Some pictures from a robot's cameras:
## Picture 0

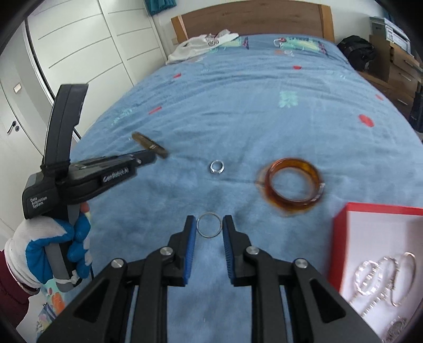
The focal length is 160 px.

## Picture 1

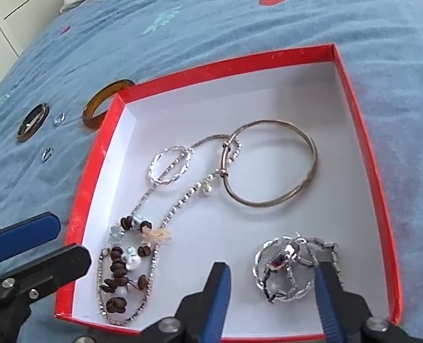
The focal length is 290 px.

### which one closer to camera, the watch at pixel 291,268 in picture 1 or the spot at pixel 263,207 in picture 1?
watch at pixel 291,268 in picture 1

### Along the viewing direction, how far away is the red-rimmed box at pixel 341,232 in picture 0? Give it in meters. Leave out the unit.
0.107

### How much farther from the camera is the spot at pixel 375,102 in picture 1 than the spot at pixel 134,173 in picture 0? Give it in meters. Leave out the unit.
0.058

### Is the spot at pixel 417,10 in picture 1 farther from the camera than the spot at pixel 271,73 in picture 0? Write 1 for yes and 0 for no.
0

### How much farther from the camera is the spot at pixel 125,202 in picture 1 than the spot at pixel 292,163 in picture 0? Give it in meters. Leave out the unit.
0.043

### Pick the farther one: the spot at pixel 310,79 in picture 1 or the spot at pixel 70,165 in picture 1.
spot at pixel 70,165 in picture 1

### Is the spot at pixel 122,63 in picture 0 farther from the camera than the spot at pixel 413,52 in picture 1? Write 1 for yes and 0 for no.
1

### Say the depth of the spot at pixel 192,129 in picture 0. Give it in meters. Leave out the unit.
0.297

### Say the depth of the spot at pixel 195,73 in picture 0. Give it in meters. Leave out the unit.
0.601

